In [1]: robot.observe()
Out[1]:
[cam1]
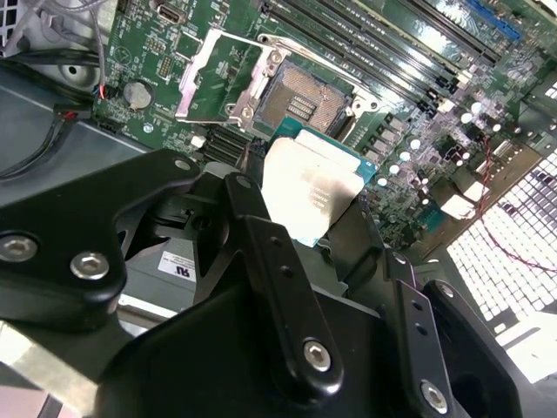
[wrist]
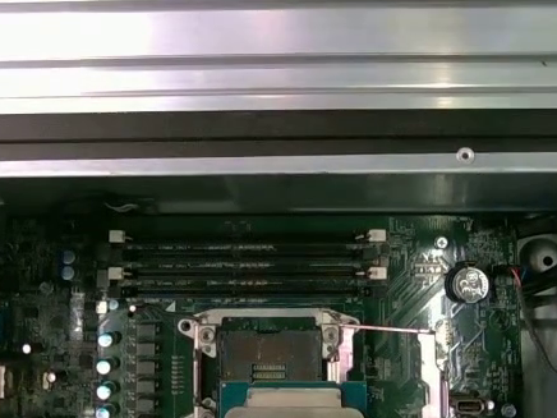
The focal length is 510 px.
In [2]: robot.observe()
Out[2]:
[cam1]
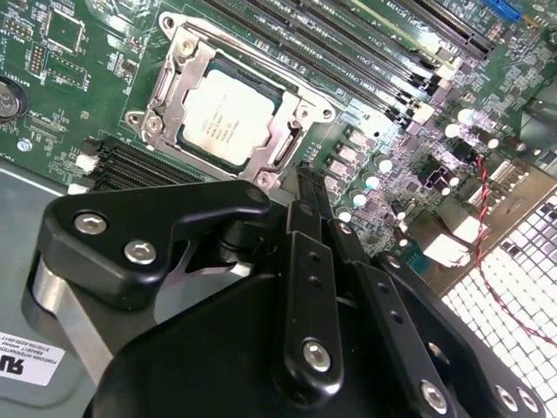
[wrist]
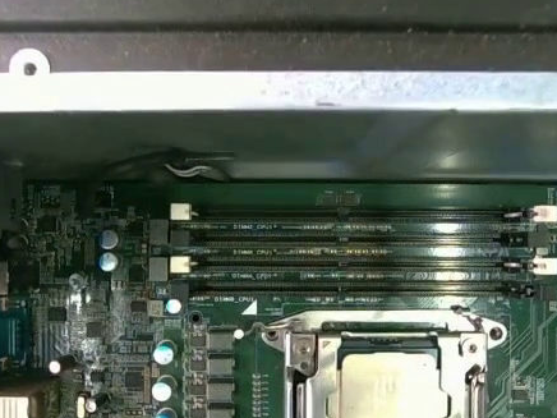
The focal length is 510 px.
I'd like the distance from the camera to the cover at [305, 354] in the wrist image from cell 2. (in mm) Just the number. 200
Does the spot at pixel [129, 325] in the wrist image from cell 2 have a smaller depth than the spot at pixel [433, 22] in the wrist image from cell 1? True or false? True.
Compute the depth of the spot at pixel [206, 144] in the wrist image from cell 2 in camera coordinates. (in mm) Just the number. 161
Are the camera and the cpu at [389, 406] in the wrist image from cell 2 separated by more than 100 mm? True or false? True.
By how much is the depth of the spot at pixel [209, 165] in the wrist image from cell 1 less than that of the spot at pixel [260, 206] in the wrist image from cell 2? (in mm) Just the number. 67
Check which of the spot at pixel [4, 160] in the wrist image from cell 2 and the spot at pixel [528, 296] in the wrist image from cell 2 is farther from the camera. spot at pixel [528, 296] in the wrist image from cell 2
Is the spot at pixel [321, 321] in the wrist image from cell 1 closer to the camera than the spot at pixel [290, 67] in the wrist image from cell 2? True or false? False.
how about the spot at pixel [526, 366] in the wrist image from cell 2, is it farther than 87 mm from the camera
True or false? True.
